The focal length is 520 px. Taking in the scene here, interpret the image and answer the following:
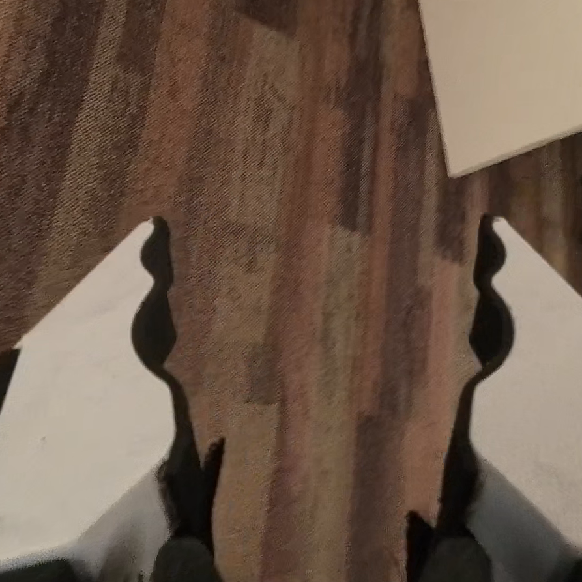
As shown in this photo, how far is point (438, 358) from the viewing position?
159.3cm

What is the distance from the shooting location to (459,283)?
5.498 ft

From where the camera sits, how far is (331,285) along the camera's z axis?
1428mm

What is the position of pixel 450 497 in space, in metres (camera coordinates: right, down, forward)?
(0.024, 0.030, 0.077)

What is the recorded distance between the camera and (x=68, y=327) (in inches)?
3.77

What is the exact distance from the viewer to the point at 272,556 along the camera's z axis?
4.115 ft

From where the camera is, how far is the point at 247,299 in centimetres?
129.8

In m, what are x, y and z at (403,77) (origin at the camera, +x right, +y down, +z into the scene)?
(0.371, -0.700, 1.662)

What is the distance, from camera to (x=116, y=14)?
121.6 cm

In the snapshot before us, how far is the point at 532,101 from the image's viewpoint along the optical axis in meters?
1.420

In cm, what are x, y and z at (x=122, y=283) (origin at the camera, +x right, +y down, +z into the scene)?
(-3.3, -0.2, 10.6)

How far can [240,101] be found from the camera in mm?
1351
